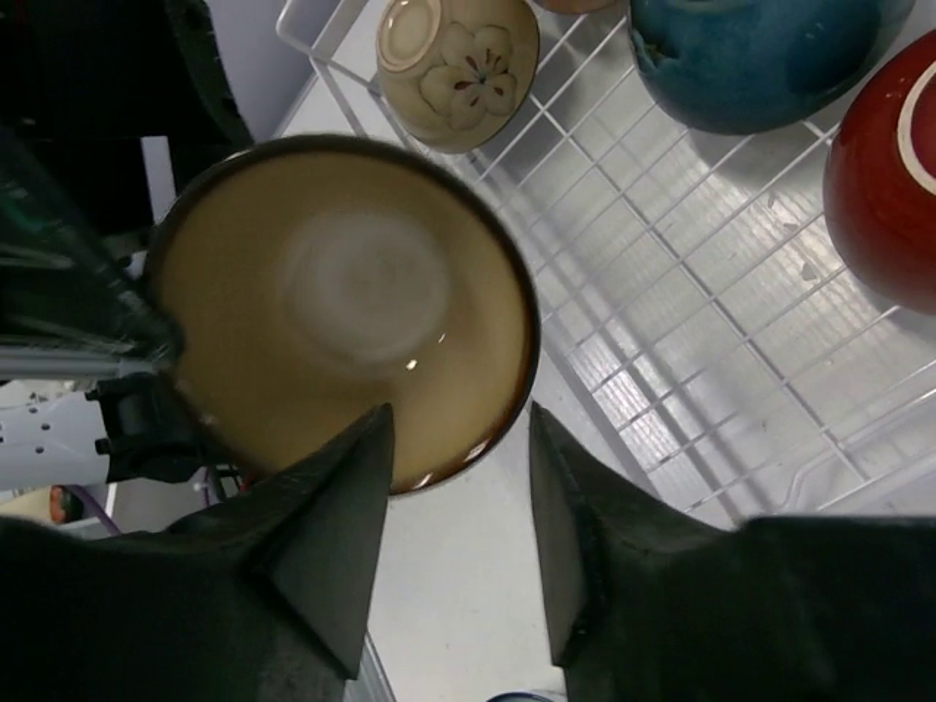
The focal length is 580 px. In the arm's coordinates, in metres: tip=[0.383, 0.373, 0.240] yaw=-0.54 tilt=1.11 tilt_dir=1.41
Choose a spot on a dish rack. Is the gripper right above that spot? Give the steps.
Dish rack: at (749, 383)
Where the gripper would land: (709, 416)
Error right in the image ≈ 0.022 m
Error up in the image ≈ 0.018 m
Image right, in the arm's axes = (cos(yaw), sin(yaw)) = (cos(-0.54), sin(-0.54)) = (0.858, -0.514)
Image up, in the arm's axes = (-sin(yaw), cos(yaw)) = (0.514, 0.858)
Move = error right × image right + error up × image up = 0.022 × (0.858, -0.514) + 0.018 × (0.514, 0.858) = (0.028, 0.004) m
Goal = tip + move = (0.383, 0.373) + (0.028, 0.004) = (0.411, 0.377) m
Length of the move = √(0.028² + 0.004²) = 0.028 m
Lined up (within 0.02 m)? 0.028 ≥ 0.02, so no
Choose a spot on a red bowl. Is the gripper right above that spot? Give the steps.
Red bowl: at (882, 160)
Where the gripper would land: (709, 416)
Error right in the image ≈ 0.092 m
Error up in the image ≈ 0.090 m
Image right, in the arm's axes = (cos(yaw), sin(yaw)) = (cos(-0.54), sin(-0.54)) = (0.858, -0.514)
Image up, in the arm's axes = (-sin(yaw), cos(yaw)) = (0.514, 0.858)
Move = error right × image right + error up × image up = 0.092 × (0.858, -0.514) + 0.090 × (0.514, 0.858) = (0.125, 0.030) m
Goal = tip + move = (0.383, 0.373) + (0.125, 0.030) = (0.508, 0.403) m
Length of the move = √(0.125² + 0.030²) = 0.129 m
Lined up (within 0.02 m)? 0.129 ≥ 0.02, so no
